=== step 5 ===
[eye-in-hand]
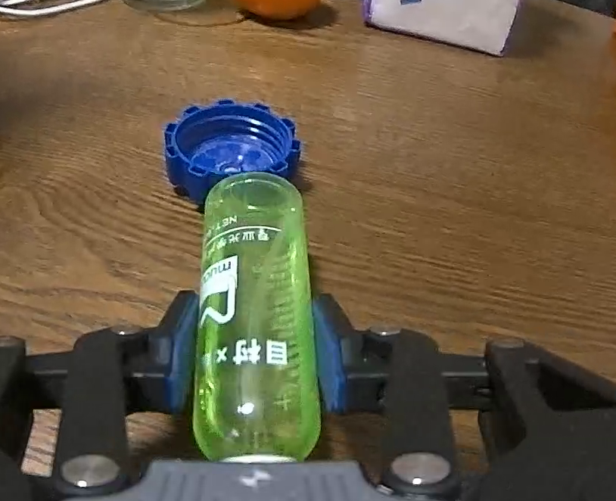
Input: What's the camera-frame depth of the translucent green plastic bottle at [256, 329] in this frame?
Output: About 13.1 cm from the camera.
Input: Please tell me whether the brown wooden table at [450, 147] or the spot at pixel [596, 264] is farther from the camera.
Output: The brown wooden table at [450, 147] is more distant.
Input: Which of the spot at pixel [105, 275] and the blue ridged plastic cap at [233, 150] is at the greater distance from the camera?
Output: The blue ridged plastic cap at [233, 150], by depth.
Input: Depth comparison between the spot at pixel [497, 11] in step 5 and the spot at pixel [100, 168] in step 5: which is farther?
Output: The spot at pixel [497, 11] in step 5 is farther.
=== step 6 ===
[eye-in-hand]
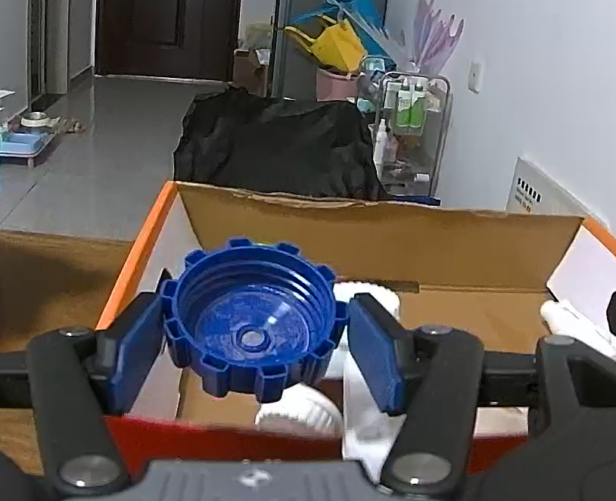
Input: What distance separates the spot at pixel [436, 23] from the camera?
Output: It's roughly 197.0 cm from the lens.
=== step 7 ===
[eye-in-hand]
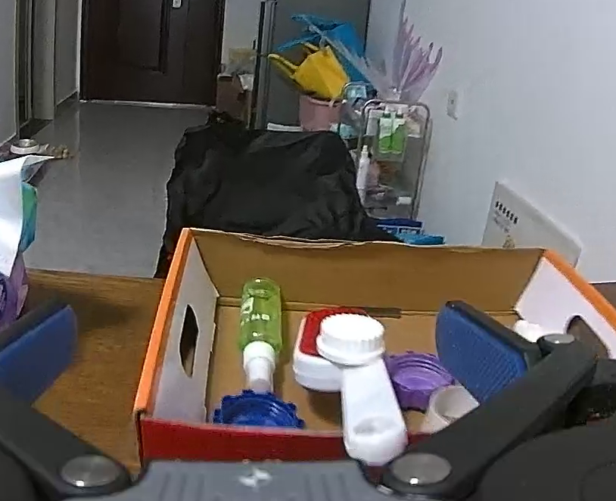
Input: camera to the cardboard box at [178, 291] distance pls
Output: The cardboard box at [178, 291] sits about 37.1 cm away.
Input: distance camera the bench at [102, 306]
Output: Around 45.3 cm.
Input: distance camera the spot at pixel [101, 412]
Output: I'd estimate 34.2 cm.
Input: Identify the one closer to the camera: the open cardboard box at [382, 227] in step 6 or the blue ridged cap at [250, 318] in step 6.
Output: It looks like the blue ridged cap is nearer.
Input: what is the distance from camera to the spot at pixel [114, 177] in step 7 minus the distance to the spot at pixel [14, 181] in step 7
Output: Close to 245.0 cm.
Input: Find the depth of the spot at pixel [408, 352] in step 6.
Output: Maybe 11.2 cm.
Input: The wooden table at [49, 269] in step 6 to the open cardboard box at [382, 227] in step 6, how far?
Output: That's roughly 24.6 cm.
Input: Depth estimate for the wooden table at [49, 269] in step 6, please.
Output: 38.8 cm.
